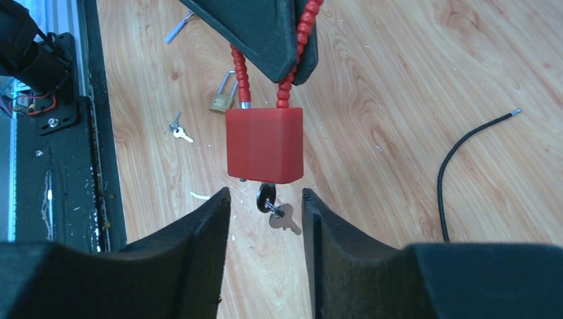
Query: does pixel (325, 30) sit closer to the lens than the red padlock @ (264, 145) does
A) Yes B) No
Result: B
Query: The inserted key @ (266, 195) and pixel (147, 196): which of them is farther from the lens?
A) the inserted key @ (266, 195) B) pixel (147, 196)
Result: B
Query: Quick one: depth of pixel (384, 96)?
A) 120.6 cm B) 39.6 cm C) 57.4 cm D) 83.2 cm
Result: B
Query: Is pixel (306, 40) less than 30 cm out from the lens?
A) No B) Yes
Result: B
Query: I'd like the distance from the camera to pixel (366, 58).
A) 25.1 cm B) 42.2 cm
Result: B
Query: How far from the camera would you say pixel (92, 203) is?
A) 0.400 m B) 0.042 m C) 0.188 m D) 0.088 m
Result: A
